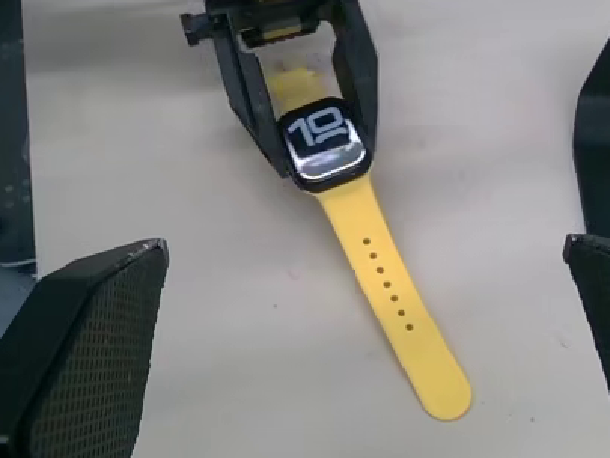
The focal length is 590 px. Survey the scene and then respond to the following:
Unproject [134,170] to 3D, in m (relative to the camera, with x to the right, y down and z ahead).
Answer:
(-0.081, -0.028, 0.283)

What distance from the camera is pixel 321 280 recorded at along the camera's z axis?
0.25m

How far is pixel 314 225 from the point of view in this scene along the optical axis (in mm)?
268

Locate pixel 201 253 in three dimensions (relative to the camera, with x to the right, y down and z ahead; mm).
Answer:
(-45, 11, 260)

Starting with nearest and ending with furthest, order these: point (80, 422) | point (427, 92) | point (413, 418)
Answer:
point (80, 422) < point (413, 418) < point (427, 92)

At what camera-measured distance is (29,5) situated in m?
0.34

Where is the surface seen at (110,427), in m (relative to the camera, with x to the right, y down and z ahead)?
(-0.024, 0.025, 0.075)

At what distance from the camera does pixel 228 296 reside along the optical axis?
250 mm

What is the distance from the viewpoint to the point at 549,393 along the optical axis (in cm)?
23.1

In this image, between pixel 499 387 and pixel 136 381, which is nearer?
pixel 136 381

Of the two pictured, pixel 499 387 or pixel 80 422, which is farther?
pixel 499 387

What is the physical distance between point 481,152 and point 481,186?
0.069 ft

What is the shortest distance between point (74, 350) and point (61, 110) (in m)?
0.27

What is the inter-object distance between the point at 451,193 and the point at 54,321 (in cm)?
23.5

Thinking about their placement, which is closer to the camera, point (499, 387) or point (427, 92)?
point (499, 387)

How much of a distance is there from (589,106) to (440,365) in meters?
0.16

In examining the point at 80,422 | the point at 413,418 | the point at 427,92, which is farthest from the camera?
the point at 427,92

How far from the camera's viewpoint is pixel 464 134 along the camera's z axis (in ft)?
0.98

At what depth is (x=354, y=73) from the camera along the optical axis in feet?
0.80

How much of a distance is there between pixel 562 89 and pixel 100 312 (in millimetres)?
309

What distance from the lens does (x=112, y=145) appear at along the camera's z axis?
29.1 cm

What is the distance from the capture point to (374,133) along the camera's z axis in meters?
0.24

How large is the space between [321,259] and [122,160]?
10.9 centimetres
